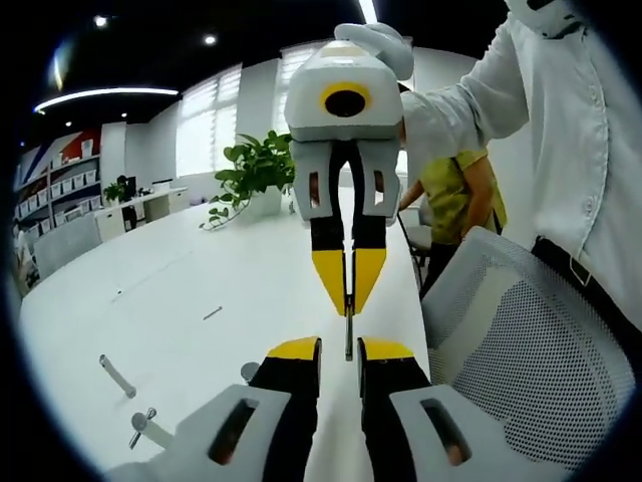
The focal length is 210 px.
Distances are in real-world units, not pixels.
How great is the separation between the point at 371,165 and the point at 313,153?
43 millimetres

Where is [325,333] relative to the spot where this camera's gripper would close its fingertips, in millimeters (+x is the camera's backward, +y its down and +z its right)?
(-153, 61, -17)

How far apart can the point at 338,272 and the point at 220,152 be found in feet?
11.217

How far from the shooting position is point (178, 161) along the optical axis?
9.643 feet

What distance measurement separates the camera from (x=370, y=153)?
0.465 feet

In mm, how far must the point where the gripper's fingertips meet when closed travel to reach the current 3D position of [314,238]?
70

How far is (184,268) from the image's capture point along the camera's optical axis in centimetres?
40.0

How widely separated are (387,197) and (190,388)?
0.276m

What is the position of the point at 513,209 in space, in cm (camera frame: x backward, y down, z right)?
(-171.4, -39.6, 197.7)

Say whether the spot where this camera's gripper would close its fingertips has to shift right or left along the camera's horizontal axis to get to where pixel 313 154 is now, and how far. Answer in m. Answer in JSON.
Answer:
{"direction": "left", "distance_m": 0.019}

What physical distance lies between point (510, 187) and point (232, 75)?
160.58 inches

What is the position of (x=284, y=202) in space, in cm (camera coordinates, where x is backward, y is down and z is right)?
(-112.7, -23.4, -27.9)

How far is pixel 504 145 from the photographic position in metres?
1.524

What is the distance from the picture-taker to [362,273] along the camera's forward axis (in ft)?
0.453

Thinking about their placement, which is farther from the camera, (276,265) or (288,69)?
(288,69)

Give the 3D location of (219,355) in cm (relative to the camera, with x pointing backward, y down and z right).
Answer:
(-20.8, 13.8, -14.4)

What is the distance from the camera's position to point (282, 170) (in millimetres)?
772

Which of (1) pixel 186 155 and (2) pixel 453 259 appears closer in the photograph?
(2) pixel 453 259

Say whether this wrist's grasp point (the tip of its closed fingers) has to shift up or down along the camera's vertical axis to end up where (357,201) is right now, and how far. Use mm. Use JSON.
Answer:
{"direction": "up", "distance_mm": 90}

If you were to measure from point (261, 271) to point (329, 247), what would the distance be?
0.322 m

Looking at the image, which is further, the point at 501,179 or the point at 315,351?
the point at 501,179

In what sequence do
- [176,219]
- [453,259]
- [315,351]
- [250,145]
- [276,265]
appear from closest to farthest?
1. [315,351]
2. [453,259]
3. [276,265]
4. [250,145]
5. [176,219]

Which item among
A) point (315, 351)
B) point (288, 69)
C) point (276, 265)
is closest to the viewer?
point (315, 351)

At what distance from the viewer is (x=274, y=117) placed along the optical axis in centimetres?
226.2

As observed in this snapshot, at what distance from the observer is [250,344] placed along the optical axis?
0.235 m

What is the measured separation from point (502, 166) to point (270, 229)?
2342 mm

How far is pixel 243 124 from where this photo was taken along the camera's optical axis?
94.27 inches
